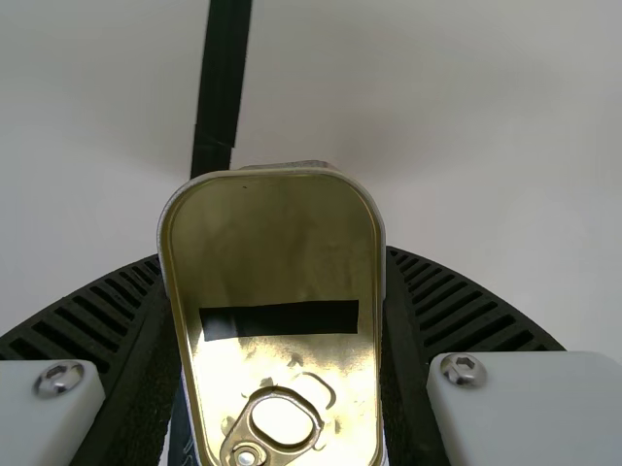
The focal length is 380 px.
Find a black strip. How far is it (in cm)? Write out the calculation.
Location: (312, 317)
Opposite edges: (202, 323), (357, 316)
Apparent span = √((357 − 202)² + (323 − 316)²) = 155 px
Actual span ≈ 3.9 cm
Distance from the camera = focal length × actual span / apparent span = 380 × 3.9 / 155 = 9.6 cm
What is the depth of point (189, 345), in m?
0.097
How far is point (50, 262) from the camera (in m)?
0.189
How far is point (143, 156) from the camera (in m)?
0.182
